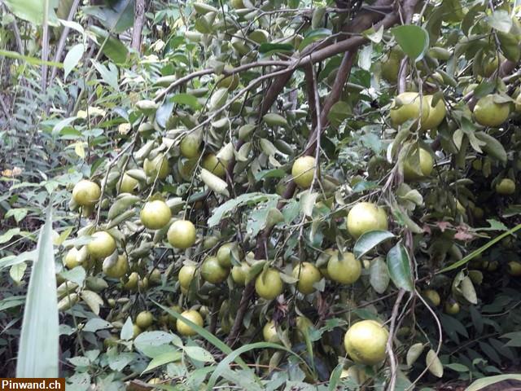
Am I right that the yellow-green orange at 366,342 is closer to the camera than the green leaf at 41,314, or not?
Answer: No.
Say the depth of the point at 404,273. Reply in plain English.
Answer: It's 1.22 metres away.
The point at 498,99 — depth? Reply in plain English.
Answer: Around 1.45 metres.
